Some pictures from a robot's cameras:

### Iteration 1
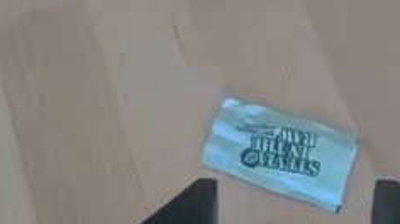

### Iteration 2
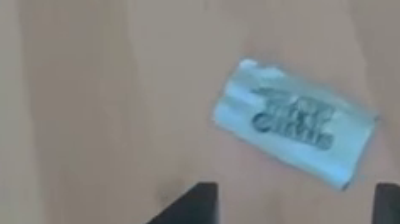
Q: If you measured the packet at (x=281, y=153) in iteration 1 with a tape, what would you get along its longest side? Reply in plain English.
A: That's around 6.2 cm.
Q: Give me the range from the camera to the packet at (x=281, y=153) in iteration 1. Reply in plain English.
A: Estimated at 23.4 cm.
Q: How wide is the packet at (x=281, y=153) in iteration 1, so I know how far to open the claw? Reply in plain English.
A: It's about 3.3 cm across.
